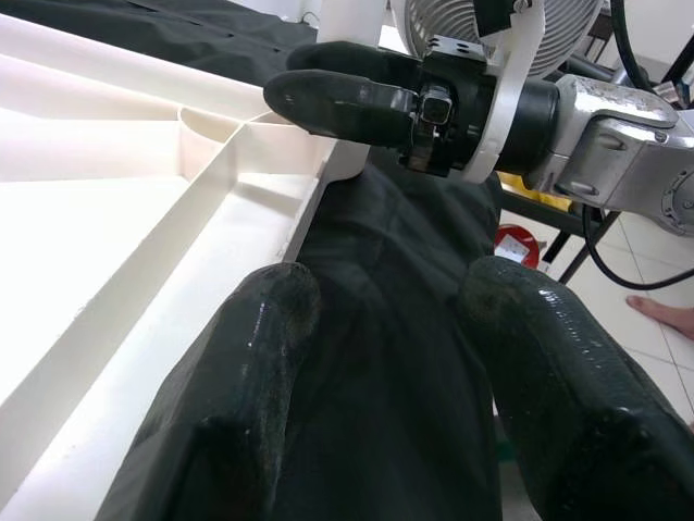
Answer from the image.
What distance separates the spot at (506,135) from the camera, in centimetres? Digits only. 19.2
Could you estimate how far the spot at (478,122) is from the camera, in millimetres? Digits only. 195
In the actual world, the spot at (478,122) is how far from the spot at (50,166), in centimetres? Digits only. 19.8
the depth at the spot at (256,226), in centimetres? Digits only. 22.6
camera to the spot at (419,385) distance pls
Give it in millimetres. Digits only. 167
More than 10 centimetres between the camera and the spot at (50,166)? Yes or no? Yes.
